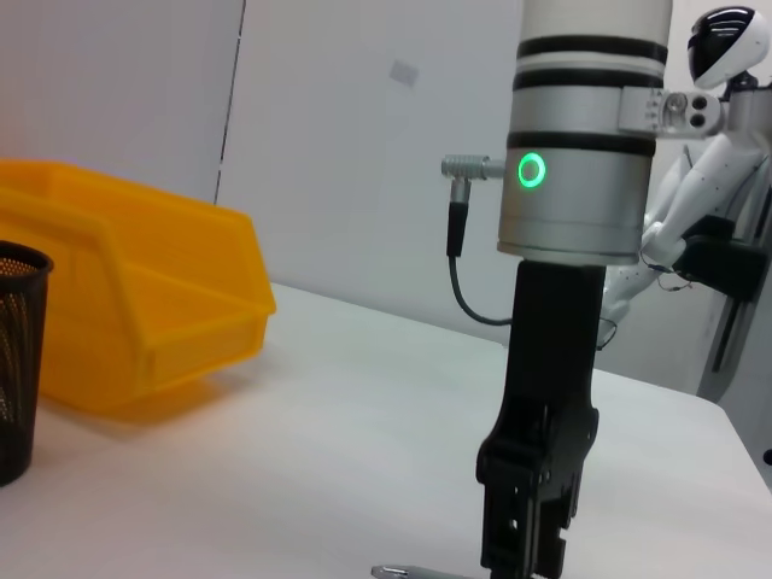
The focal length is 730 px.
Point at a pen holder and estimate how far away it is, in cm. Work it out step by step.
Pixel: (19, 362)
Edges: (26, 247), (26, 469)
Size in pixels = 469 − 247 = 222 px
Real size ≈ 11.2 cm
Distance = focal length × real size ÷ size in pixels = 730 × 11.2 ÷ 222 = 36.8 cm
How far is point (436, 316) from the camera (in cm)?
85.0
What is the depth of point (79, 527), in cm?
33.4
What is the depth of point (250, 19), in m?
0.84
